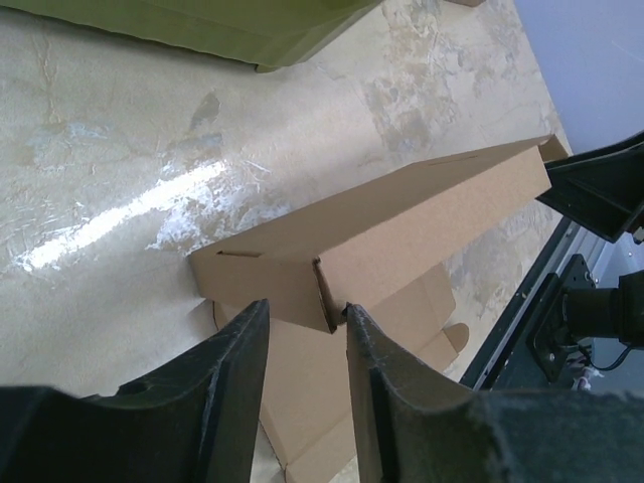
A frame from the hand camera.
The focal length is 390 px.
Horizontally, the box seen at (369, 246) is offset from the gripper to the right.
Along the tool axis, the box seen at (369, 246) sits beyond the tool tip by 3.0 centimetres.
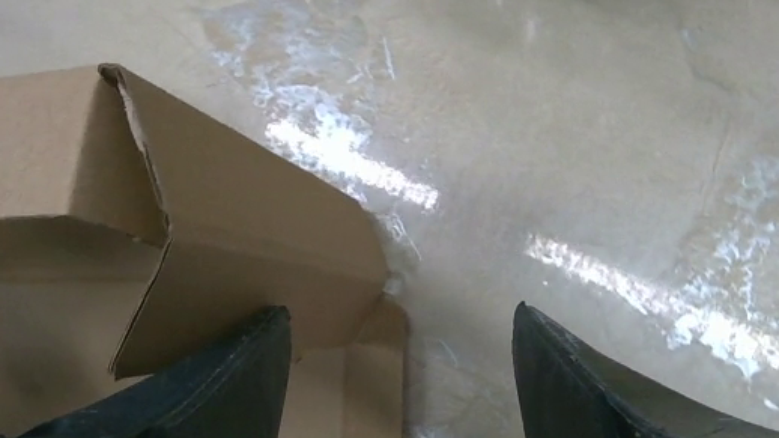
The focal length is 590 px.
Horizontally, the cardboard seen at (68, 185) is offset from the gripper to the left.
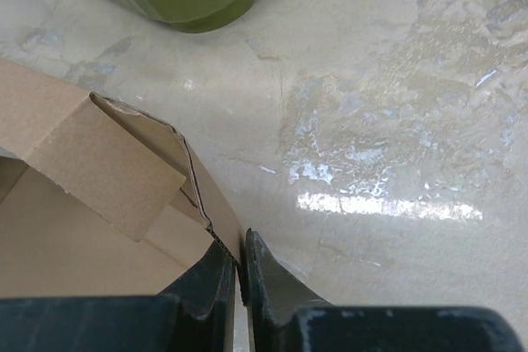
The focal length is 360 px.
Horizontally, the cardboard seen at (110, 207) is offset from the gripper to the left.
